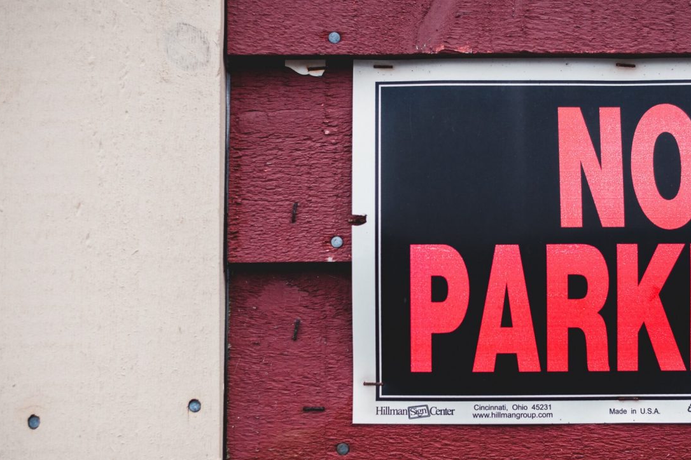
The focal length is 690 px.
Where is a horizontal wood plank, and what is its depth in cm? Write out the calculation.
Position in the image: (291, 166)
Edges: (284, 259), (294, 72)
Size in pixels = sqrt((294 - 284)^2 + (259 - 72)^2) = 187 px
Physical size: about 10.3 cm
Depth = focal length * physical size / size in pixels = 690 * 10.3 / 187 = 38.0 cm
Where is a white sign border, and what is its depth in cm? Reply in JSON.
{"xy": [629, 403], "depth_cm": 37.2}
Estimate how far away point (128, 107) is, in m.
0.364
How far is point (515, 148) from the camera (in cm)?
37.8
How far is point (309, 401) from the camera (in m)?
0.374
